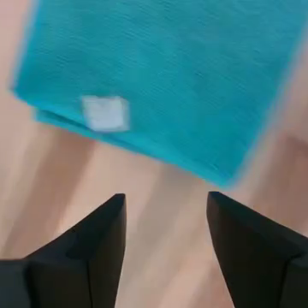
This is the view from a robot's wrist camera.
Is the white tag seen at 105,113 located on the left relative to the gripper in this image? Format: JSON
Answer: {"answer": true}
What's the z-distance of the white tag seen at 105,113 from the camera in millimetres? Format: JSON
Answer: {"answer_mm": 166}
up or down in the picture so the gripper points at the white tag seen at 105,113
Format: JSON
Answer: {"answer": "up"}
